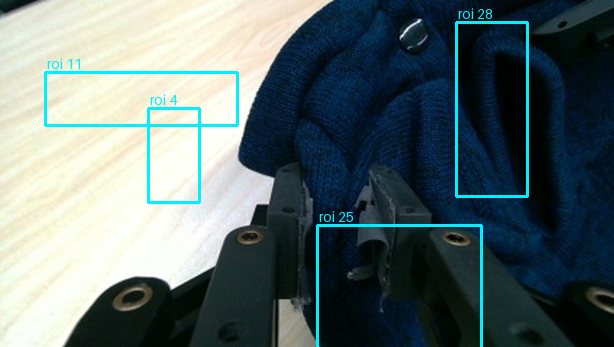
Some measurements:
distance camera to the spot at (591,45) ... 10.6 cm
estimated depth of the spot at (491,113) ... 12.5 cm
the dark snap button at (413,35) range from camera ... 11.3 cm
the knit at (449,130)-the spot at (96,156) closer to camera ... the knit at (449,130)
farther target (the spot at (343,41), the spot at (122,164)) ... the spot at (122,164)
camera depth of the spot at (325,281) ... 8.9 cm
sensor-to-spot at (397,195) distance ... 8.2 cm
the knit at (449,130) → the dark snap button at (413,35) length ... 3.7 cm
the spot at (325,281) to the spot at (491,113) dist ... 9.4 cm
